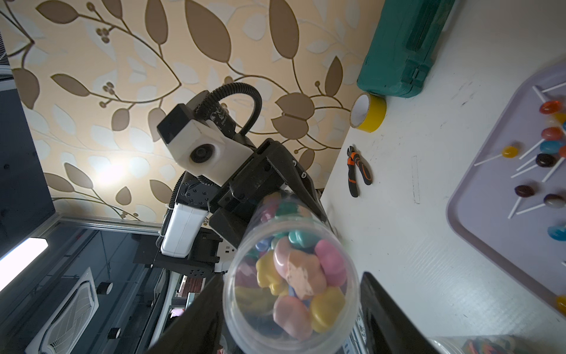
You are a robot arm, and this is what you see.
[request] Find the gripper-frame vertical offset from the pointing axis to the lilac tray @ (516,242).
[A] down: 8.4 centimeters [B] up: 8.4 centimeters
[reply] A
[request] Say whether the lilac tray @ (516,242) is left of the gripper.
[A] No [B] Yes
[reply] A
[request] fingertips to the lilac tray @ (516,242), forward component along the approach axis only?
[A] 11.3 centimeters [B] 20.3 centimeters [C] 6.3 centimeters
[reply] A
